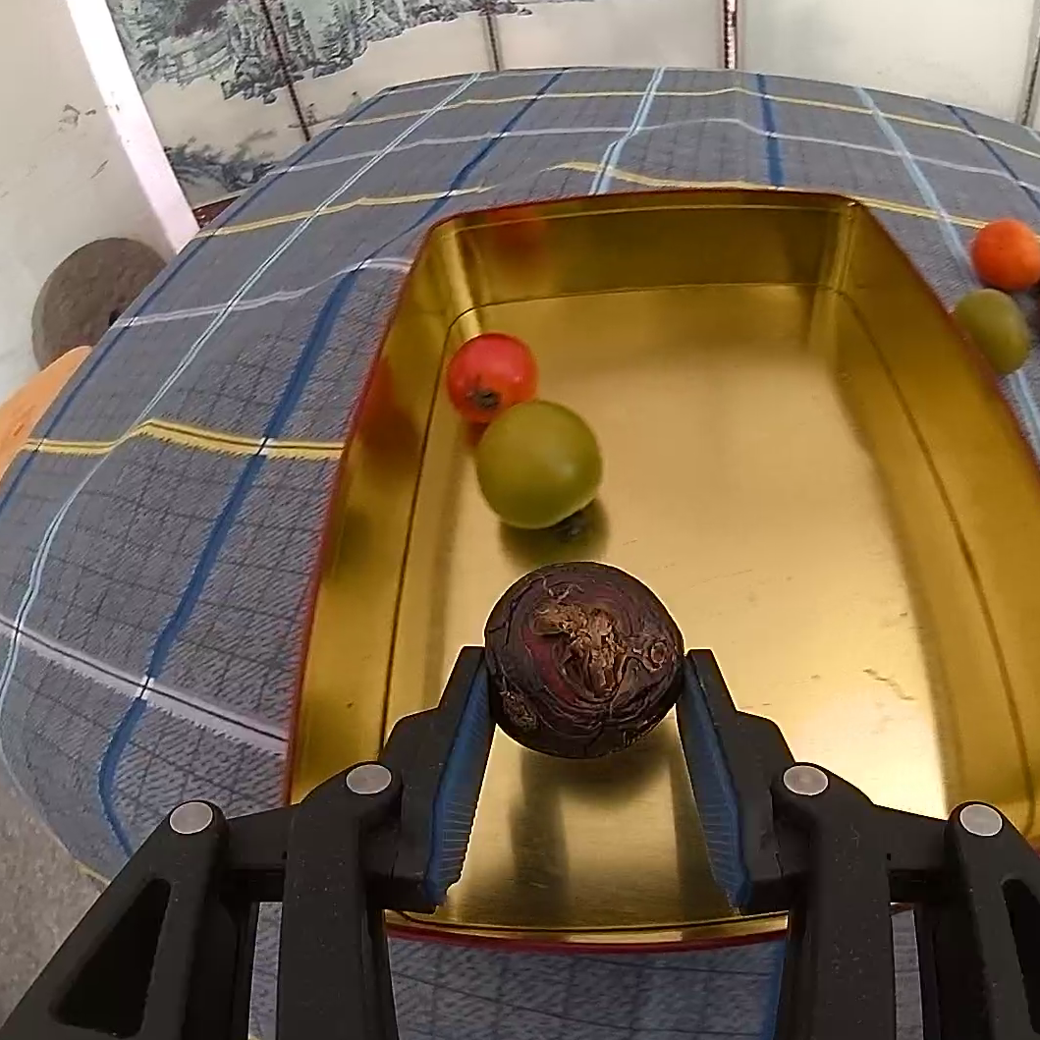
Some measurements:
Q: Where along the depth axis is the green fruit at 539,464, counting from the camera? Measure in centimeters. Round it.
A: 16 cm
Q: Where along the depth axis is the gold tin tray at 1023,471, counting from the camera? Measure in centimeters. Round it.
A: 13 cm
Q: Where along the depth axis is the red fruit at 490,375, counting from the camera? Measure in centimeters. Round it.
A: 19 cm
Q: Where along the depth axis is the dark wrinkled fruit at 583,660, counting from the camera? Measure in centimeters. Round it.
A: 10 cm
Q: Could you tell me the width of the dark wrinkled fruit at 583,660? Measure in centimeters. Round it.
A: 4 cm
